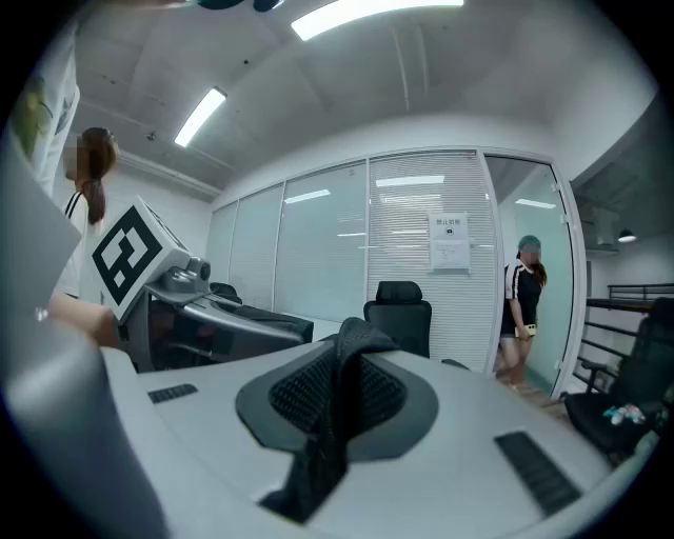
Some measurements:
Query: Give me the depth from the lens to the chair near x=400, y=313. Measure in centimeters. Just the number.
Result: 109.5
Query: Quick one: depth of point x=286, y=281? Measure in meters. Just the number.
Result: 1.722
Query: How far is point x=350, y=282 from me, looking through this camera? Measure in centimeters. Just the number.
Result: 141.0
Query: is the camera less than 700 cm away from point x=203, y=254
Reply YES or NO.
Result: YES
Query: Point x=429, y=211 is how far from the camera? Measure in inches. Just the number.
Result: 46.1
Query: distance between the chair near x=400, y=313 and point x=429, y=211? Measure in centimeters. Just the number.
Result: 85.6
